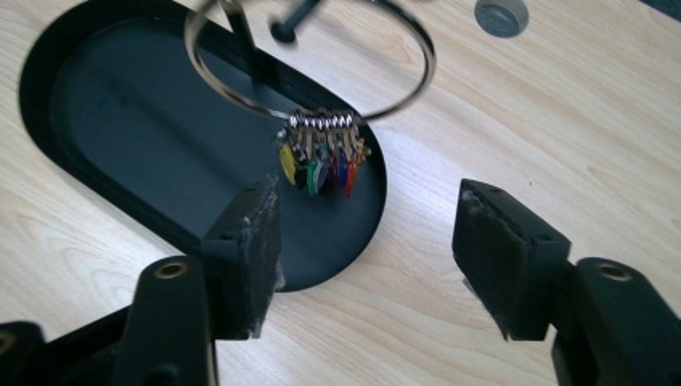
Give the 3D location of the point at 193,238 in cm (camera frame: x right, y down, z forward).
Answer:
(-11.2, 3.5, 26.8)

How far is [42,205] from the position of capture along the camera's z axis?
273mm

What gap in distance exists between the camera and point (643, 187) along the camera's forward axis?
0.948 feet

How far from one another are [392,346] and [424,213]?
103 mm

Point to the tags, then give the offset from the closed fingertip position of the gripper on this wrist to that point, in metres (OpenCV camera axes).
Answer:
(320, 164), offset (-0.021, -0.027, 0.108)

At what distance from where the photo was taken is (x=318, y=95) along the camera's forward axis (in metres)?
0.281

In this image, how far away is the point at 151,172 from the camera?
27.8cm

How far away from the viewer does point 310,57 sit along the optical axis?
304 mm

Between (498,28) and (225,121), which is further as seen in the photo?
(498,28)

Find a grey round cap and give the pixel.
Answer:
(500, 13)

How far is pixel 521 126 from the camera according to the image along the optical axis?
0.297 m

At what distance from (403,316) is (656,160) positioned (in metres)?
0.254

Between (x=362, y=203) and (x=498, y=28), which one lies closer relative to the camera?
(x=362, y=203)

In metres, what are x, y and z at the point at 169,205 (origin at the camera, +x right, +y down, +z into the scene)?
(-0.133, 0.009, 0.273)

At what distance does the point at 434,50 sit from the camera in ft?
1.014

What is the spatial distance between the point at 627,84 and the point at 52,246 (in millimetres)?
499

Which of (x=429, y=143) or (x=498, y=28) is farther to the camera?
(x=498, y=28)

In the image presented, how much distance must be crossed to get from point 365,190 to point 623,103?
0.800 feet

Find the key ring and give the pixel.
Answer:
(313, 65)

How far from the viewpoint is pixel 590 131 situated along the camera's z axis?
0.978ft
